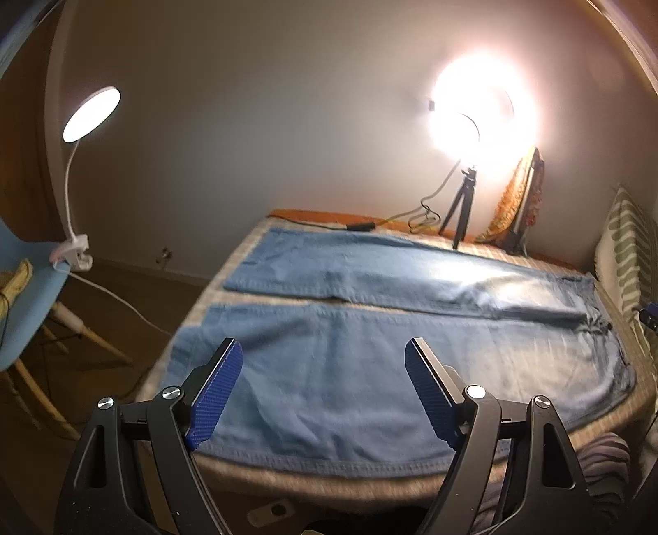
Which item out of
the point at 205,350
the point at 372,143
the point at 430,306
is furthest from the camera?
the point at 372,143

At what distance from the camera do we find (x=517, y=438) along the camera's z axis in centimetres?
5.1

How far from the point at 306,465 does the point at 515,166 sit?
0.747 meters

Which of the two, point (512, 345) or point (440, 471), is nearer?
point (440, 471)

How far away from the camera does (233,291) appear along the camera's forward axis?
0.373 meters

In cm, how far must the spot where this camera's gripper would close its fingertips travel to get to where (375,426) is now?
15.3

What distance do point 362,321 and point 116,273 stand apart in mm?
1150

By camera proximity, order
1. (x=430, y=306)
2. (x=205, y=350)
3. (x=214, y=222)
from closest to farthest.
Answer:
1. (x=205, y=350)
2. (x=430, y=306)
3. (x=214, y=222)

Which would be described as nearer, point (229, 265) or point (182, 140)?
point (229, 265)

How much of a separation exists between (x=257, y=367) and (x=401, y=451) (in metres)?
0.179

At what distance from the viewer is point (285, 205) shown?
0.673 metres

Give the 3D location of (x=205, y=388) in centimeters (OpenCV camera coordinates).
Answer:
(-4.0, 3.7, 7.1)

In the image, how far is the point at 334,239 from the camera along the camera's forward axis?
52.5 centimetres

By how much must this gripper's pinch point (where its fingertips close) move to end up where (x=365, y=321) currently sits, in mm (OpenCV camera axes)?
(52, 28, 208)

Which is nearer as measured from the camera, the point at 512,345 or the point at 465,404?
the point at 465,404

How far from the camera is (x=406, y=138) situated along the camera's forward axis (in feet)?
1.714

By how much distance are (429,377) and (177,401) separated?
0.087 meters

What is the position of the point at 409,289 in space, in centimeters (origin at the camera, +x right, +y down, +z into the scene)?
(13.3, 2.4, 39.6)

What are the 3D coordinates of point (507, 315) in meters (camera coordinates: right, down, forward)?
(0.313, 0.071, 0.358)

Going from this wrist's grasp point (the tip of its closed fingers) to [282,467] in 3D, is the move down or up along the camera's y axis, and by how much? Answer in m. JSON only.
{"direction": "down", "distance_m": 0.138}

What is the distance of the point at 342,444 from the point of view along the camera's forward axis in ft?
0.659

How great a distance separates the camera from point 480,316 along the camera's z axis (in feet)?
1.158

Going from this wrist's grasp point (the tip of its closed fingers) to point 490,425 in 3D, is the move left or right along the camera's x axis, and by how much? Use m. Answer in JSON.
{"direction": "right", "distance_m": 0.047}

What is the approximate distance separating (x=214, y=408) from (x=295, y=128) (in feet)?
2.028

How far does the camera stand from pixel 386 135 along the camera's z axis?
528 mm

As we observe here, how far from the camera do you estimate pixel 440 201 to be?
1.935 feet

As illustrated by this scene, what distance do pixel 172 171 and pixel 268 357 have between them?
68.1 centimetres
